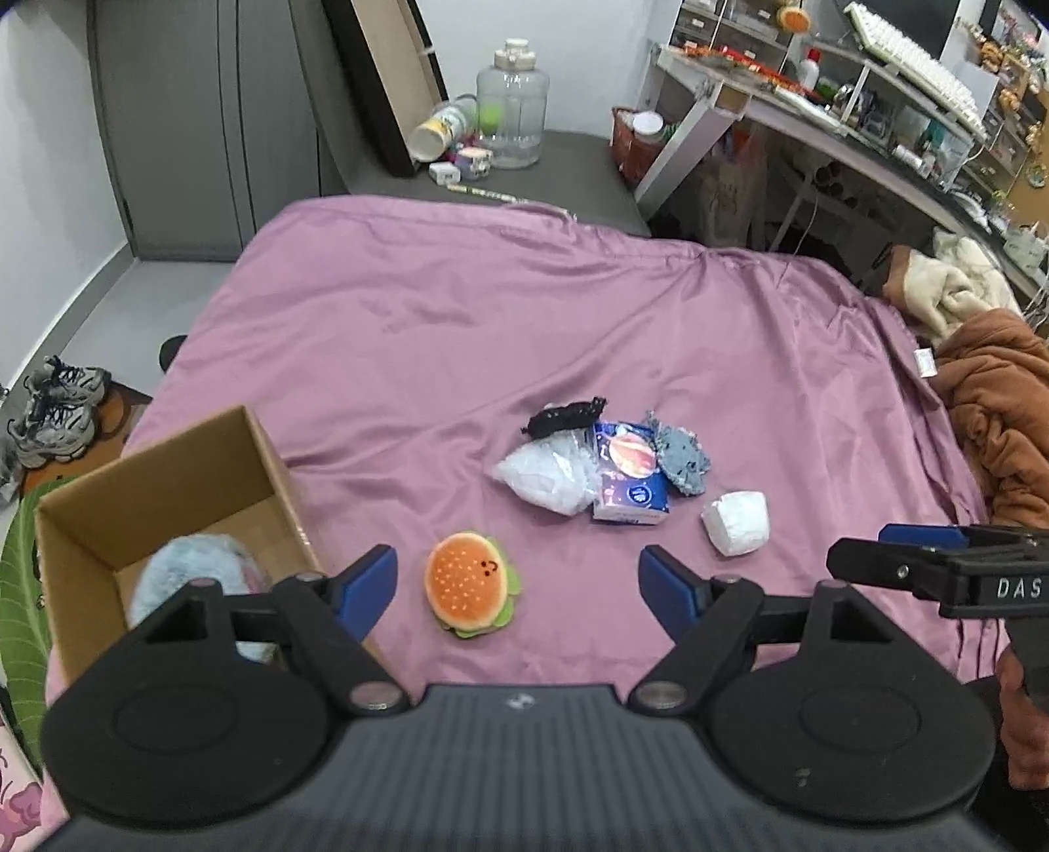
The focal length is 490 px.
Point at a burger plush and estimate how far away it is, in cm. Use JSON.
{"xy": [469, 585], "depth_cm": 26.8}
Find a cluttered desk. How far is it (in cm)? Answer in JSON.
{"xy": [853, 99], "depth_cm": 54.3}
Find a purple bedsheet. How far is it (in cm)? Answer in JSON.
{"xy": [499, 315], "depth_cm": 44.3}
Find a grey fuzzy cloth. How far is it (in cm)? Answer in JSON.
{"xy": [682, 456], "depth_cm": 35.3}
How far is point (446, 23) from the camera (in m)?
0.724
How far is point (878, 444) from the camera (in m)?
0.440
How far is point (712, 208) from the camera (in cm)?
84.4
